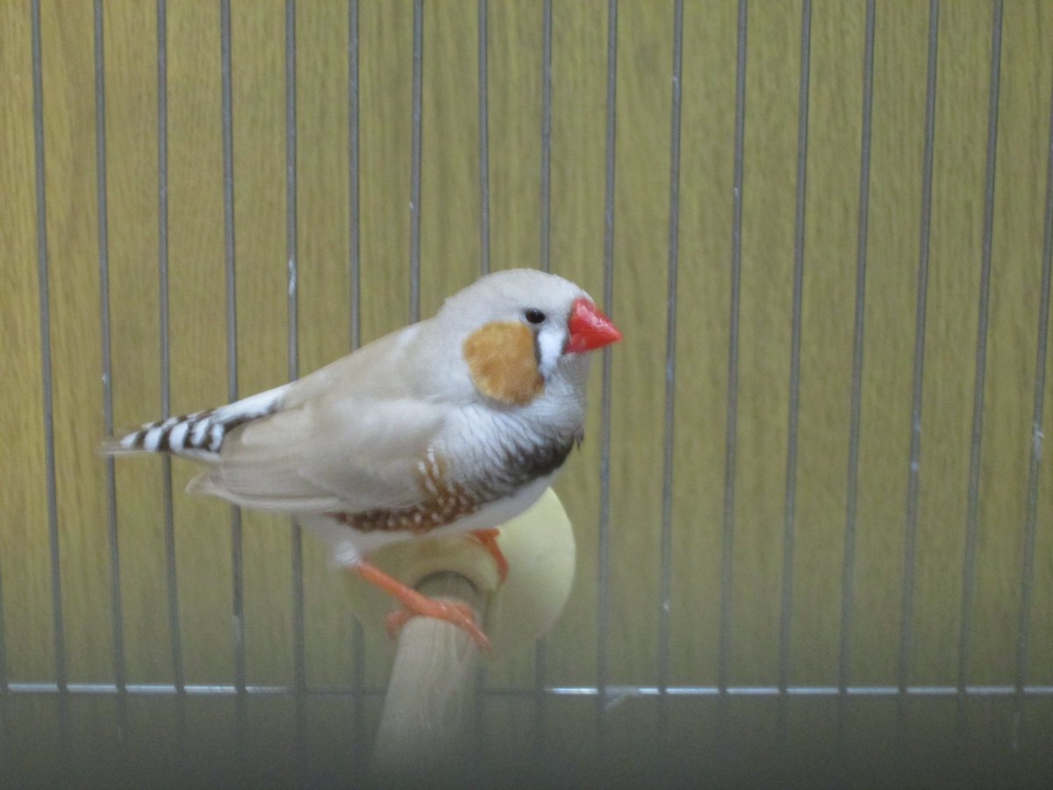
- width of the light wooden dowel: 15 mm.
